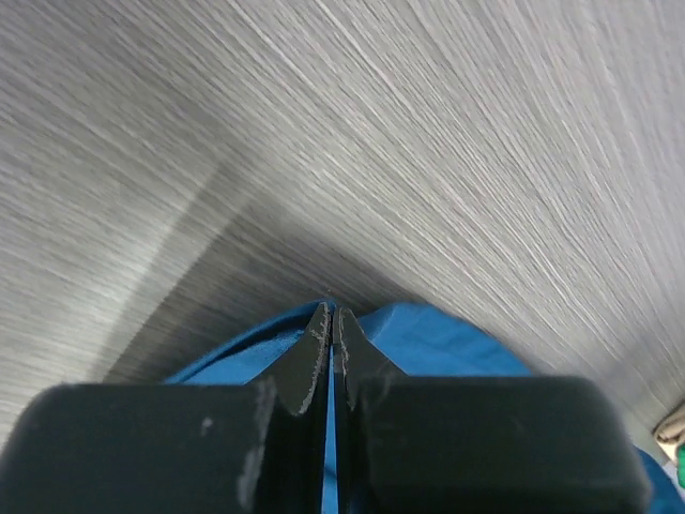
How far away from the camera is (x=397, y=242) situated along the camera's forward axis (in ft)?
0.77

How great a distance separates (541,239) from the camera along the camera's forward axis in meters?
0.29

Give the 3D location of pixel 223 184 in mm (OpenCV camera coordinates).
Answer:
(-51, -32, 178)

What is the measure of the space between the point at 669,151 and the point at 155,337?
1.213 ft

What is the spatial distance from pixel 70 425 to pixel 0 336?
0.599 feet

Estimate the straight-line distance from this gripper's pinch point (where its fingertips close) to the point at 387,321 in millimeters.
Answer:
109

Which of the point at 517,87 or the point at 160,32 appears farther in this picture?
the point at 517,87

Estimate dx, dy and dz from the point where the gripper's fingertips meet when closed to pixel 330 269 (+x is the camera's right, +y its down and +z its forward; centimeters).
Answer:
(-0.4, -1.3, 7.5)

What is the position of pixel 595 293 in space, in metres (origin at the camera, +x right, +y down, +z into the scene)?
(0.218, 0.030, 0.361)

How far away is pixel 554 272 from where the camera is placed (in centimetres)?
31.7

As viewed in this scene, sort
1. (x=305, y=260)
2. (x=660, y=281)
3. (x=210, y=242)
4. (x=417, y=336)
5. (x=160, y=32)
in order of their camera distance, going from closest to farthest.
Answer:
(x=160, y=32) < (x=210, y=242) < (x=305, y=260) < (x=417, y=336) < (x=660, y=281)

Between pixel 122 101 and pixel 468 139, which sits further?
pixel 468 139

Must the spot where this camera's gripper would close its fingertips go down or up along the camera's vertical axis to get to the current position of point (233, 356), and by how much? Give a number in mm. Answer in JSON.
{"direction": "down", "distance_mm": 31}

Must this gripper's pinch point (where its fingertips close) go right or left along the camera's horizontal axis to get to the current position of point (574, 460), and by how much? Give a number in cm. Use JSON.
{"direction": "right", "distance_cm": 2.0}

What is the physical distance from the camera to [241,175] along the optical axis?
0.18 m

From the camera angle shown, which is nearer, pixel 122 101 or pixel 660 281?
pixel 122 101

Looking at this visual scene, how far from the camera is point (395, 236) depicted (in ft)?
0.76

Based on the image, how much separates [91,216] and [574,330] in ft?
1.25

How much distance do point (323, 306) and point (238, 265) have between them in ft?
0.25

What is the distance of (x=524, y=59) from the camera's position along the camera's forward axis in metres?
0.21

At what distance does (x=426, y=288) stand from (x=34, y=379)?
0.680ft

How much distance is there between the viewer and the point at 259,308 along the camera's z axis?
21.6cm

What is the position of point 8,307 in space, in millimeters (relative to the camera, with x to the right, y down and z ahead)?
(-133, 19, 164)

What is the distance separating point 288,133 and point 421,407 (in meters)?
0.17

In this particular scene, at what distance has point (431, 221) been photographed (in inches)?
9.43

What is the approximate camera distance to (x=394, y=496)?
0.103ft

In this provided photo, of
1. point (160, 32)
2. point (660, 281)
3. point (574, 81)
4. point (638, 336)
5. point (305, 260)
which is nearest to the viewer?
point (160, 32)
